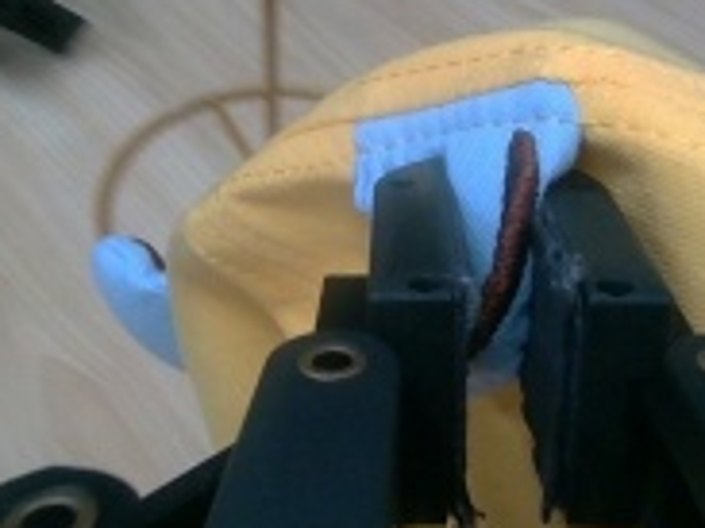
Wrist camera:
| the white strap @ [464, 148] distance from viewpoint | 103 mm |
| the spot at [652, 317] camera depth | 73 mm |
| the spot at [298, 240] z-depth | 133 mm |
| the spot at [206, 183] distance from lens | 399 mm |
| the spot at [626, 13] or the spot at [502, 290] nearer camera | The spot at [502, 290] |
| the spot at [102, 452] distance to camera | 309 mm |
